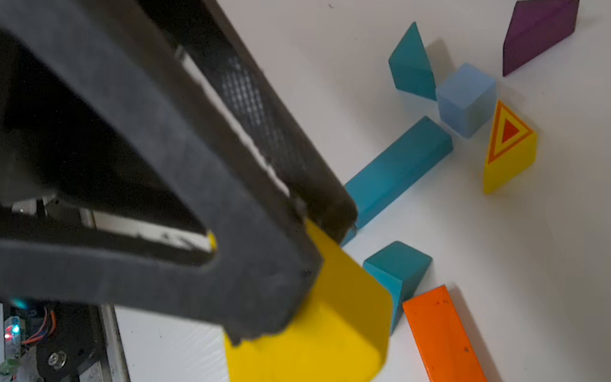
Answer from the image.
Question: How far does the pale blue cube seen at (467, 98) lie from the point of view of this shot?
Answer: Approximately 282 millimetres.

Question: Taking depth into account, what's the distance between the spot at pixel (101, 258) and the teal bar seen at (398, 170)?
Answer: Approximately 248 millimetres.

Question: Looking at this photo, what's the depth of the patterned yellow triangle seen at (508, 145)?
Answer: Approximately 252 millimetres.

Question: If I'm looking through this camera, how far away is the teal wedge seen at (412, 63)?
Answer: Approximately 318 millimetres.

